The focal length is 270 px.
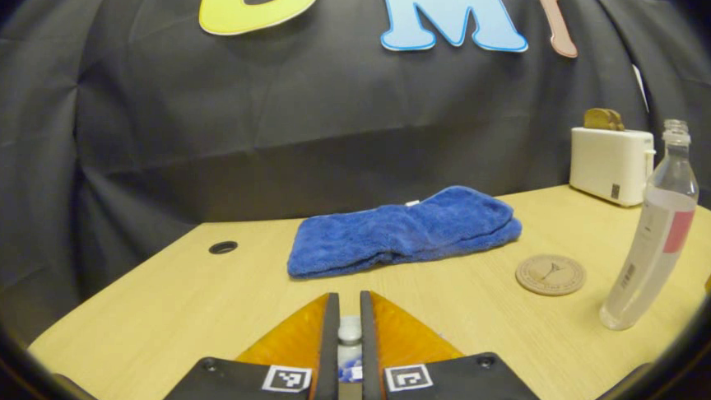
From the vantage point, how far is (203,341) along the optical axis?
0.207 meters

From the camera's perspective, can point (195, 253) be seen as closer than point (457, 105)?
Yes

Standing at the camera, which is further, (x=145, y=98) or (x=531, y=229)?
(x=145, y=98)

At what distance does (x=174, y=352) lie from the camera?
0.179 metres

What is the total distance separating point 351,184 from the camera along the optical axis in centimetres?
57.8

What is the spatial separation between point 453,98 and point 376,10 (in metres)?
0.296

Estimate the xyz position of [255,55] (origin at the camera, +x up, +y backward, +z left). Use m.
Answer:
(0.358, -0.470, 0.220)

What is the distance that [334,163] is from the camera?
559 mm

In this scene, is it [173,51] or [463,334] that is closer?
[463,334]

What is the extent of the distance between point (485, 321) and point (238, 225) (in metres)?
0.558

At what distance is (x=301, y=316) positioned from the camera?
112mm

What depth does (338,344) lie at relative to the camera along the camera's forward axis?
0.313ft

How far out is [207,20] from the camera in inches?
16.29

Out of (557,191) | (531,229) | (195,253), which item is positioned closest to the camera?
(531,229)

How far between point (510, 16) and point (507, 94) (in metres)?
0.258

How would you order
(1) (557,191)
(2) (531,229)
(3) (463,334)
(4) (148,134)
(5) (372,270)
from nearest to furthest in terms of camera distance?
(3) (463,334) → (5) (372,270) → (2) (531,229) → (4) (148,134) → (1) (557,191)

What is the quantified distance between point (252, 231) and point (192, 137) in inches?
11.22

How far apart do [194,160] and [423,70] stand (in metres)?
0.572

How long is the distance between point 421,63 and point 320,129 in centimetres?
28.2

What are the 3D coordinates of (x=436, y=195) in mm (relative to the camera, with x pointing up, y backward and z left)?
(9, -534, -170)

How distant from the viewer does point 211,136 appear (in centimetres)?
51.2

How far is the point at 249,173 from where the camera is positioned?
1.820ft

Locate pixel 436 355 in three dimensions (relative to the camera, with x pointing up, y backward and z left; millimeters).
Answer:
(-65, -78, -30)
